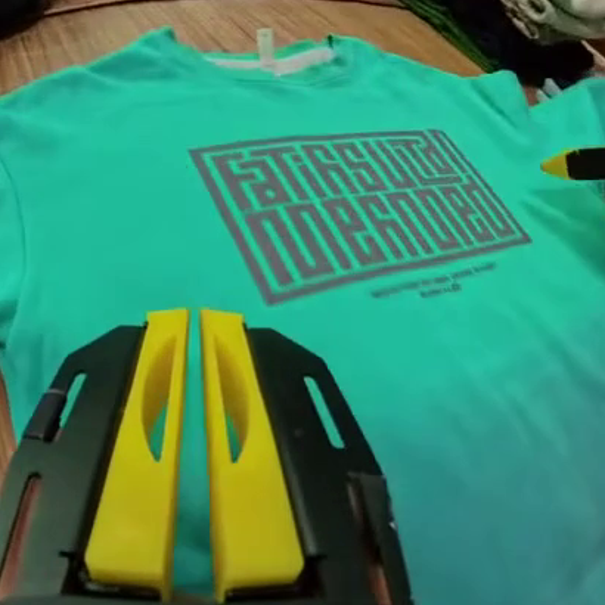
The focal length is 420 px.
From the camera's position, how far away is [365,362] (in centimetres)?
25.2

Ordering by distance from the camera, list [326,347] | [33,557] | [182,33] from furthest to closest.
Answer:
[182,33] → [326,347] → [33,557]

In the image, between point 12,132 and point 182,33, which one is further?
point 182,33

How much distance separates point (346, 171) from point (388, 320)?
0.465 ft

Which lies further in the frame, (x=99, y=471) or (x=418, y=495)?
(x=418, y=495)

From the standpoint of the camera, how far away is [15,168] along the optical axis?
0.25 meters

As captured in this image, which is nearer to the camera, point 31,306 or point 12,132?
point 31,306

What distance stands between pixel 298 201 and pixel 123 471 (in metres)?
0.27

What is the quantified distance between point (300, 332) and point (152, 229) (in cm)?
11.8

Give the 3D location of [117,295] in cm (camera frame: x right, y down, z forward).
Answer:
(-10.7, -0.5, 22.6)

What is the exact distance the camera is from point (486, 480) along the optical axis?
0.23 metres

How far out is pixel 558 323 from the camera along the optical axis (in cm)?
32.5

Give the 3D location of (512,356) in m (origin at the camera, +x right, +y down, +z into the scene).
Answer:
(0.156, 0.037, 0.291)

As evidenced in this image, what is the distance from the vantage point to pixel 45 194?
0.813ft

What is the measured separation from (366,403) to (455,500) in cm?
7.8

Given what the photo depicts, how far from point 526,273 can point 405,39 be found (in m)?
0.46

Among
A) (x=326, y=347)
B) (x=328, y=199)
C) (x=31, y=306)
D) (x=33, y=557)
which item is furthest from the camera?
(x=328, y=199)

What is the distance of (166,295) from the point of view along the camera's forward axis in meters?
0.24

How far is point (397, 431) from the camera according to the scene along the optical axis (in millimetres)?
233

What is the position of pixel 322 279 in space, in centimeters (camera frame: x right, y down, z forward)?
(1.3, -1.5, 27.7)

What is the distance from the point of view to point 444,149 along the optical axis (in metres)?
0.41

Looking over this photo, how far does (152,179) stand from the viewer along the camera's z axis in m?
0.28

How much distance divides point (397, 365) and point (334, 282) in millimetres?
67
